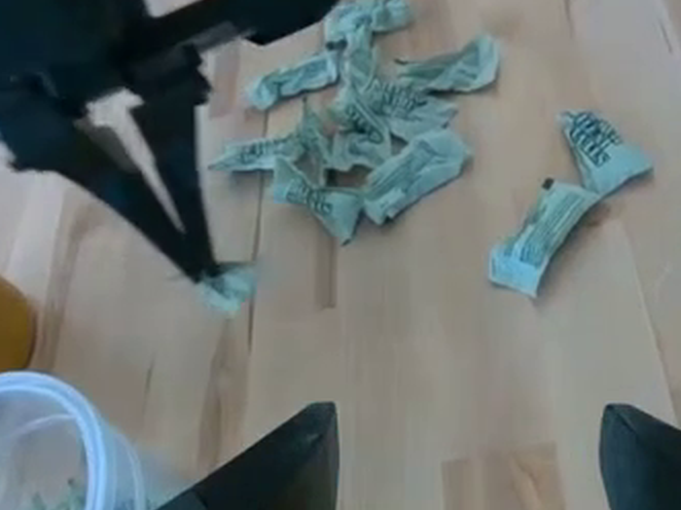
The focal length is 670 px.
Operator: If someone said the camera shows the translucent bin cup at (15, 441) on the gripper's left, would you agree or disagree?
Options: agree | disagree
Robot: agree
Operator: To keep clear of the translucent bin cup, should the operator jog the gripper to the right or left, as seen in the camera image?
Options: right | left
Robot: right
